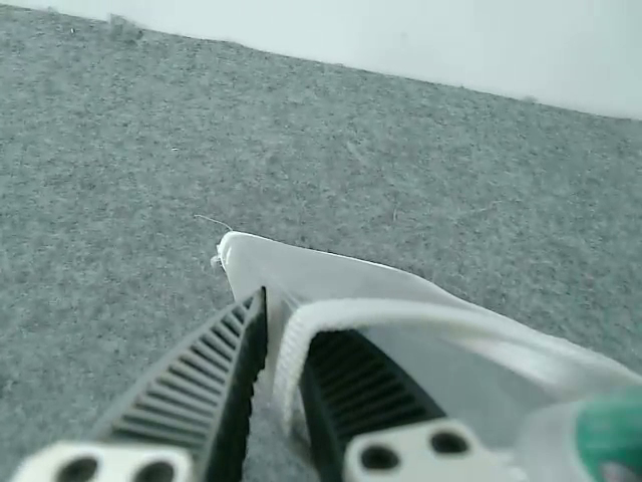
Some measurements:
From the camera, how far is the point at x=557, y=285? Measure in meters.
0.310

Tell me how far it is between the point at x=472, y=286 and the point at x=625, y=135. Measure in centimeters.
24.1

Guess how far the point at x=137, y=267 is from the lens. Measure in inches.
11.2

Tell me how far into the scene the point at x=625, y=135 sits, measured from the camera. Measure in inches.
16.1

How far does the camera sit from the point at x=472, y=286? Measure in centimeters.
30.2

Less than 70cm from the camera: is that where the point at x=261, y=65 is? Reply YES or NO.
YES

